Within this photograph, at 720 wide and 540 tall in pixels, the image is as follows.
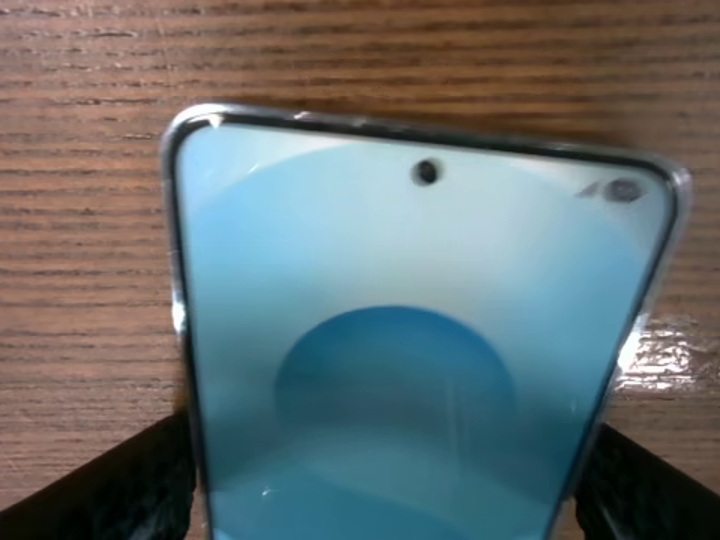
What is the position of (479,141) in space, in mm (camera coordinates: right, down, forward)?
(17, -19, 70)

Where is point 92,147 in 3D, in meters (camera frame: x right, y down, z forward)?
(-0.040, -0.018, 0.075)

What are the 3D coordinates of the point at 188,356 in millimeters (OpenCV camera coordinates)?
(-29, 14, 83)

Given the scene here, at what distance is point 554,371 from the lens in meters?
0.078

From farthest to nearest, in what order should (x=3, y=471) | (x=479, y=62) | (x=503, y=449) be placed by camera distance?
(x=3, y=471) > (x=503, y=449) > (x=479, y=62)

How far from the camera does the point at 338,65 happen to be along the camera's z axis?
6.7 centimetres

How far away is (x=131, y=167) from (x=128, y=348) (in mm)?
35

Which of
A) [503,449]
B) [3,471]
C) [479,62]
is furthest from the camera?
[3,471]

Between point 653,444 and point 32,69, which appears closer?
point 32,69

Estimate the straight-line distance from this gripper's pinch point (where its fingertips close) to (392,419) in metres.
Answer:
0.014

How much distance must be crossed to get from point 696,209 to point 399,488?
7.1cm

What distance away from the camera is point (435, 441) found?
0.086 m

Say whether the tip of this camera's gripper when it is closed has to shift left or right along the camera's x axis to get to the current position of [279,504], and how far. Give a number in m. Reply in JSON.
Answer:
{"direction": "left", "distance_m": 0.021}

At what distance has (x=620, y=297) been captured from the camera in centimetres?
7.2

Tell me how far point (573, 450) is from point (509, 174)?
54 millimetres

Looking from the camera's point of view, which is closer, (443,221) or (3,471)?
(443,221)

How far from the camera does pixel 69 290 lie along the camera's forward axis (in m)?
0.086

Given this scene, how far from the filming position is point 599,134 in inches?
2.70

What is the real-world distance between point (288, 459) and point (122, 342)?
3.7 centimetres

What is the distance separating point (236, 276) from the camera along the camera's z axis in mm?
75

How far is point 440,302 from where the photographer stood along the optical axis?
0.074 meters

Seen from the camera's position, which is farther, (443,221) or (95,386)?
(95,386)

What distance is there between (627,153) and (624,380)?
0.143ft

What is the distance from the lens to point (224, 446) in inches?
3.53

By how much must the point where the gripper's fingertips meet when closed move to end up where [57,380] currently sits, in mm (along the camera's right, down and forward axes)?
(-63, -13, 1)

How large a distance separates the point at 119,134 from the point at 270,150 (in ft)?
0.081
